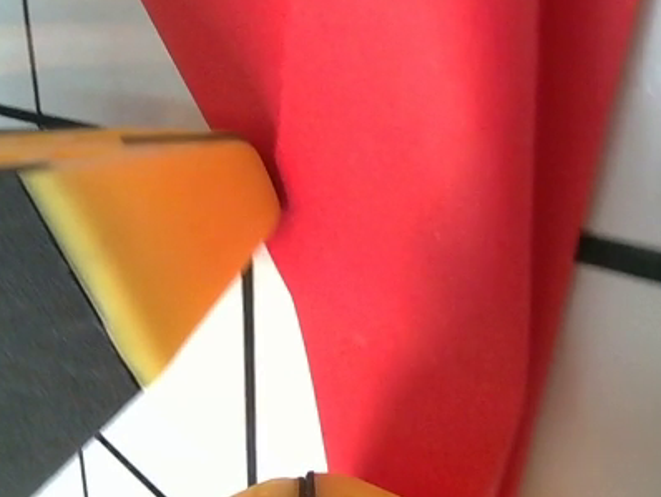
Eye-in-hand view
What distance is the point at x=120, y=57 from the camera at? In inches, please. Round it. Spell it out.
Six inches
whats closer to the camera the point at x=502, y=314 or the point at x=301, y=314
The point at x=502, y=314
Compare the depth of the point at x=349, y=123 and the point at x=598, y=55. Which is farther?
The point at x=349, y=123
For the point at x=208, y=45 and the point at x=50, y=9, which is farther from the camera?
The point at x=50, y=9
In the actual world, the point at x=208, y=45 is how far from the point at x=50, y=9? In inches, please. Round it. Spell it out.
Three inches
